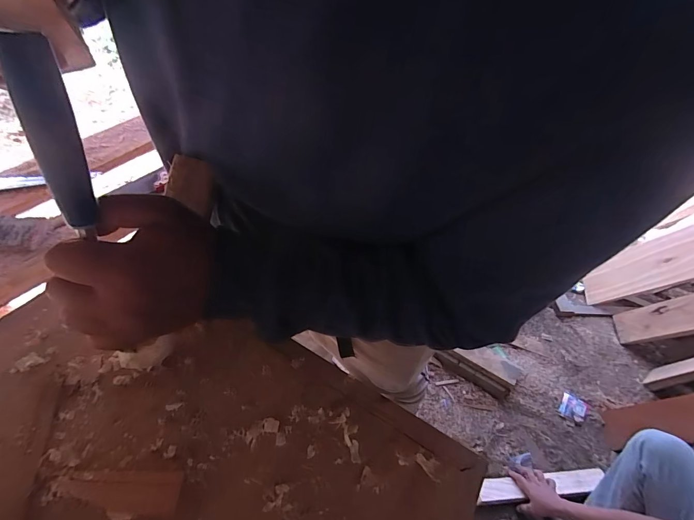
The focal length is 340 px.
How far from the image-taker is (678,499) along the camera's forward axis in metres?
0.753

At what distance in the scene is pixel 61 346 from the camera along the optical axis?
0.318m

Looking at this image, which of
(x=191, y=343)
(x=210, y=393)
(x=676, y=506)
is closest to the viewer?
(x=210, y=393)

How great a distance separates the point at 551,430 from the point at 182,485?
127.3 cm

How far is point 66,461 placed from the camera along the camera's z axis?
25.7 centimetres

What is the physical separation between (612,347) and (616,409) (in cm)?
27.0

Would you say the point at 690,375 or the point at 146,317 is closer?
the point at 146,317

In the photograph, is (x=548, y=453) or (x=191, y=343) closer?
(x=191, y=343)

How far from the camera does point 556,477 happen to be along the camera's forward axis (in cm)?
101.8

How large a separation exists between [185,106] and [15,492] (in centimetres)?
31.8

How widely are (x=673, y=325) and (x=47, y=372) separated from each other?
1686 millimetres

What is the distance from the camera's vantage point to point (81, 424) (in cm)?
27.7

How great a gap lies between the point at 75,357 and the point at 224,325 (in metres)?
0.133

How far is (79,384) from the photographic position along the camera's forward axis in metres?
0.296

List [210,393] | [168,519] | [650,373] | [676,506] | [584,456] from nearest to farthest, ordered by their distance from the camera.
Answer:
[168,519]
[210,393]
[676,506]
[584,456]
[650,373]

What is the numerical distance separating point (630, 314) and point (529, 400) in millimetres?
541

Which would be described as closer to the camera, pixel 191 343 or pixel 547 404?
pixel 191 343

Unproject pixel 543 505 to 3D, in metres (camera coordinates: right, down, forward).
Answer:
(0.572, 0.715, 0.975)

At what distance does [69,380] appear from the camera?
0.299 meters

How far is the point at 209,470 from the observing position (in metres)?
0.260

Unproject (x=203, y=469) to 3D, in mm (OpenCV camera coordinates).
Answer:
(-111, 162, 260)

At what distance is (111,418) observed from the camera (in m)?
0.282

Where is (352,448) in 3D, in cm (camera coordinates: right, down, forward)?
(0.4, 15.3, 27.3)
